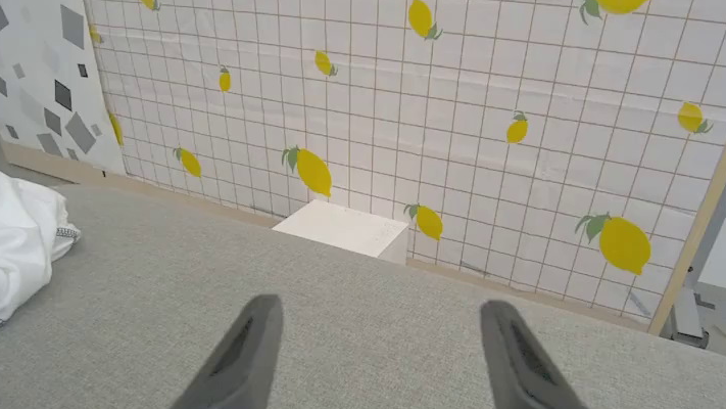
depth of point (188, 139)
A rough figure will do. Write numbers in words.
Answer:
one hundred nineteen centimetres
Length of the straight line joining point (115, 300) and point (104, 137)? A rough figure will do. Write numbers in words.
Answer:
one hundred ten centimetres
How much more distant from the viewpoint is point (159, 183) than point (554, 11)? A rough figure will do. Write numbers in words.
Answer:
fifty-four centimetres
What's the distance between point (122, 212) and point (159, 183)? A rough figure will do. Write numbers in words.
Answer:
eighty-three centimetres
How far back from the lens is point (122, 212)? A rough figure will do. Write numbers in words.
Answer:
fifty-one centimetres
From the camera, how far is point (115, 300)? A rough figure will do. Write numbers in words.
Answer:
thirty-six centimetres
